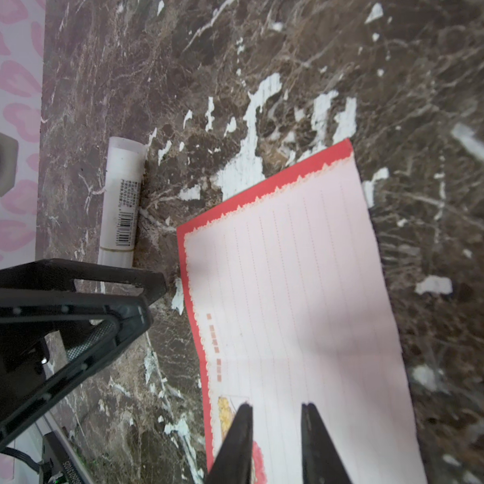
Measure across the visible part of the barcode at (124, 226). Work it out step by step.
Physical size ≈ 2.6 cm
Edge pixels: (123, 246), (125, 212)
Size in the image = √((125 - 123)² + (246 - 212)²) = 34 px
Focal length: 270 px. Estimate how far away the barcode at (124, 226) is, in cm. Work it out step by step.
Distance from the camera = focal length · physical size / size in the image = 270 · 2.6 / 34 = 20.6 cm
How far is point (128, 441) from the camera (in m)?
0.234
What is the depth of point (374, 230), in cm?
10.9
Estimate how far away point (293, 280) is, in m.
0.132
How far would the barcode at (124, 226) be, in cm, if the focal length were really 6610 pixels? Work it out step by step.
Distance from the camera = focal length · physical size / size in the image = 6610 · 2.6 / 34 = 505.5 cm
